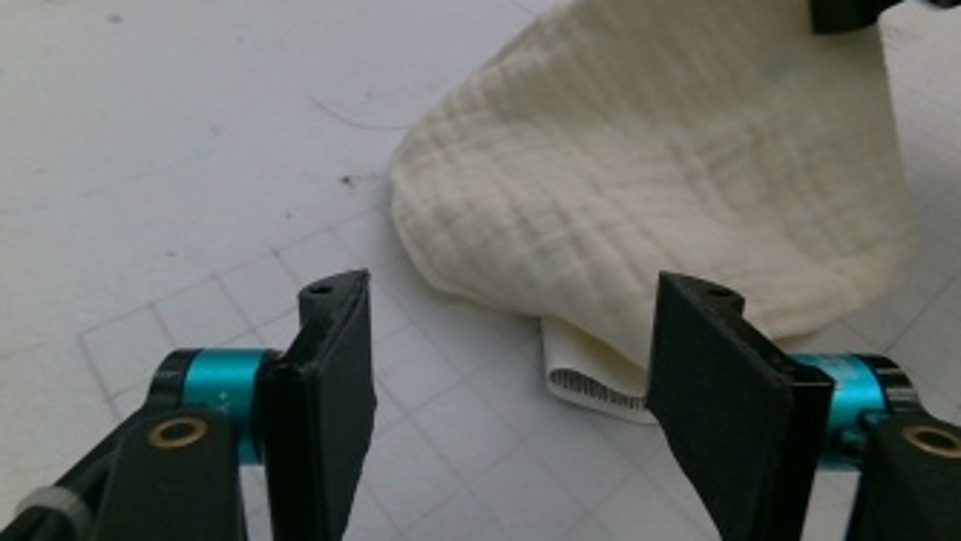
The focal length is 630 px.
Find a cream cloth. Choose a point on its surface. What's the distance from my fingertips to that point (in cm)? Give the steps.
Where the fingertips would meet: pixel (508, 326), depth ≈ 11.2 cm
Cream cloth: pixel (666, 139), depth ≈ 19.3 cm
Forward = object depth − fingertip depth = 19.3 − 11.2 = 8.1 cm
Right of the fingertips ≈ 5.7 cm
Down from the fingertips ≈ -5.3 cm
Total distance = √(forward² + right² + down²) = √(8.1² + 5.7² + (-5.3)²) = 11.2 cm
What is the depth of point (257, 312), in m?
0.180
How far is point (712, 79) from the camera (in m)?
0.189
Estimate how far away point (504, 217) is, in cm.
17.9
